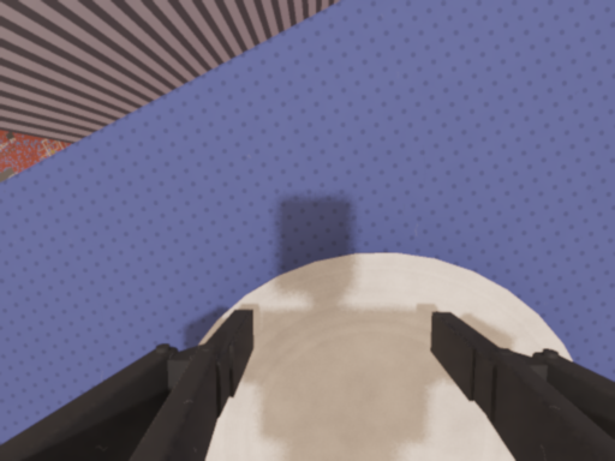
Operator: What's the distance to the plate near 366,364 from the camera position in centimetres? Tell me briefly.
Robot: 20.7 centimetres, roughly.
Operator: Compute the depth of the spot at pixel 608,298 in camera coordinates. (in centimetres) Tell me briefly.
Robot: Roughly 20.2 centimetres.
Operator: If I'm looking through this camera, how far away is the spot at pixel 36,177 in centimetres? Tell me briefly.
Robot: About 20.5 centimetres from the camera.
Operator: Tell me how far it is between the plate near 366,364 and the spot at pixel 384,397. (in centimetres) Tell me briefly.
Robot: Roughly 2.4 centimetres.
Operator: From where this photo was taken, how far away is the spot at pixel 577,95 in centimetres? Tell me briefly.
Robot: About 19.0 centimetres from the camera.
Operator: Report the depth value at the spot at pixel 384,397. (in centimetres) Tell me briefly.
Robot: Close to 21.0 centimetres.
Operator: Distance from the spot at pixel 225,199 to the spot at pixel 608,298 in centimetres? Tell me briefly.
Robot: About 23.2 centimetres.
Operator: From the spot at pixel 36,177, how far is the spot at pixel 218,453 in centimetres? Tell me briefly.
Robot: approx 19.7 centimetres
